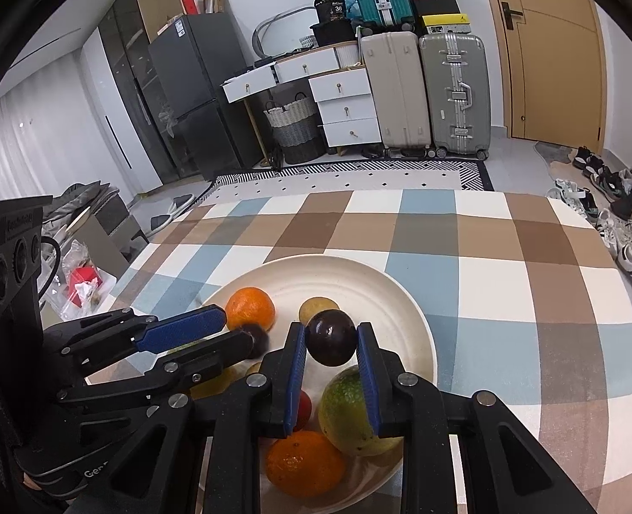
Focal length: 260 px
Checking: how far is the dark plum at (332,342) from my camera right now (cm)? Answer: 11.5 centimetres.
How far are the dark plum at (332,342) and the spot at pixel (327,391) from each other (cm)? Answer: 3.5 centimetres.
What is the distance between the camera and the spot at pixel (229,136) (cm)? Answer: 202.0 centimetres.
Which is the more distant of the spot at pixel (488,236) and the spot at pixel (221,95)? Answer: The spot at pixel (221,95).
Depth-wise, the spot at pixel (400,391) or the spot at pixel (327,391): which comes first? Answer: The spot at pixel (400,391).
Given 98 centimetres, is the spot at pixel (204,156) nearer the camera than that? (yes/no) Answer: No.
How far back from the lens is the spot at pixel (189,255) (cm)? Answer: 38.5 centimetres.
